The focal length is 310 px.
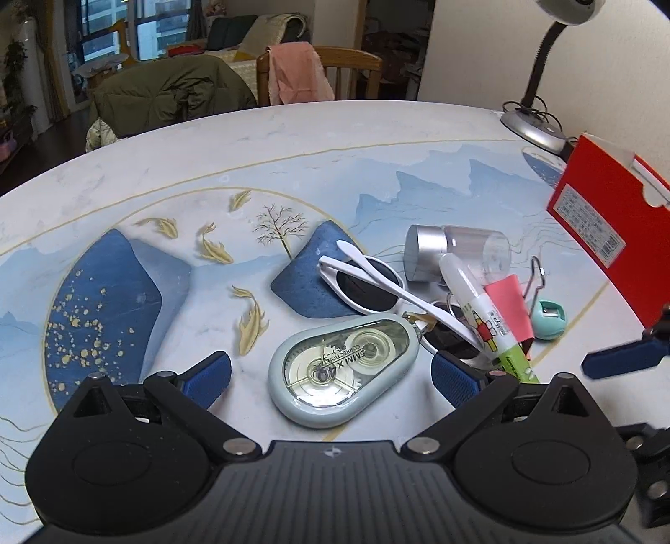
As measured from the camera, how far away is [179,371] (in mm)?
155

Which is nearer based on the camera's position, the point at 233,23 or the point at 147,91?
the point at 147,91

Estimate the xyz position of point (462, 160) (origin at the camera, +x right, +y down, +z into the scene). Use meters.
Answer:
(0.169, -0.153, 0.360)

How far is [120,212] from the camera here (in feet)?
0.791

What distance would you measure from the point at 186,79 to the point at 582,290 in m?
1.129

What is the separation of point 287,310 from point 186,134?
1.047 ft

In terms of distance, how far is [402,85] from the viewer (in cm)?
301.1

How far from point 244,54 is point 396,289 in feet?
7.874

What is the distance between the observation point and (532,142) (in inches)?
19.09

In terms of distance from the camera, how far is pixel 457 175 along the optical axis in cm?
32.9

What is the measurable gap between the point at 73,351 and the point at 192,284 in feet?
0.325

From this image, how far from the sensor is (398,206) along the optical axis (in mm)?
271

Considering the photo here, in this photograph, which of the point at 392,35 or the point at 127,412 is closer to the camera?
the point at 127,412

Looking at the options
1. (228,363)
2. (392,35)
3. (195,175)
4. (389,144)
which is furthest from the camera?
(392,35)

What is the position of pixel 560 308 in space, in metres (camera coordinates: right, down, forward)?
(0.166, 0.022, 0.182)

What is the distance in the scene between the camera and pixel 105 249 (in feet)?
0.688

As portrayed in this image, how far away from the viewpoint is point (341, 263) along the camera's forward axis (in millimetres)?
190

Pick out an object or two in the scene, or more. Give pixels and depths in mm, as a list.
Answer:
- silver cap (424, 252): 185 mm
- correction tape dispenser (341, 370): 150 mm
